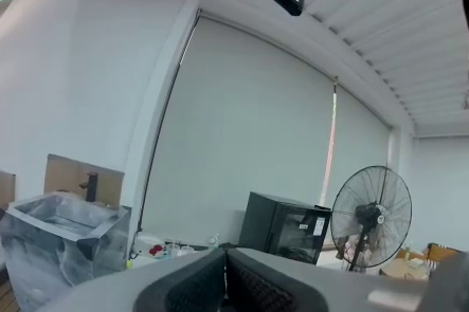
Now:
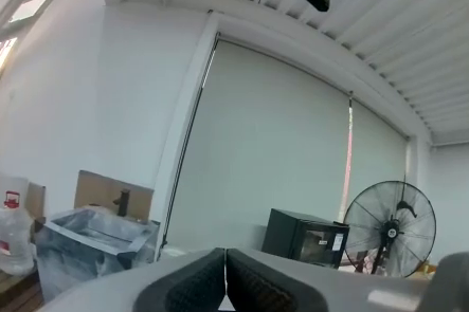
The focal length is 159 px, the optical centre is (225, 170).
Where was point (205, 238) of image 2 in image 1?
[183, 224]
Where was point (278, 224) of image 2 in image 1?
[257, 208]
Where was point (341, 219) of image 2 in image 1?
[322, 203]
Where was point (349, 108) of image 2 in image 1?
[334, 94]
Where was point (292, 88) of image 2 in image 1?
[275, 69]
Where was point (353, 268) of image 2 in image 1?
[334, 253]
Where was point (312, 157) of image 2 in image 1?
[294, 140]
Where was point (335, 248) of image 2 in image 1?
[316, 232]
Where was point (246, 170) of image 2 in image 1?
[224, 153]
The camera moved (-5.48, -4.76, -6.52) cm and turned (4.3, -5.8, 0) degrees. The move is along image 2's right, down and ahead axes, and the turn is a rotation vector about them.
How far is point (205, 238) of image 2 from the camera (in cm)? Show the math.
In image 1: (183, 224)
Lens distortion: small
Without the rotation = (183, 224) rotated by (-4.3, 5.8, 0) degrees = (199, 236)
Disparity in x = 199 - 205 = -6 px, too small to triangulate
Depth by eye ≈ 132.0 cm
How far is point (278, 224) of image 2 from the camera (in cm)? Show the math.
In image 1: (257, 208)
Lens distortion: small
Without the rotation = (257, 208) rotated by (-4.3, 5.8, 0) degrees = (275, 222)
Disparity in x = 275 - 278 = -3 px, too small to triangulate
Depth by eye ≈ 100.6 cm
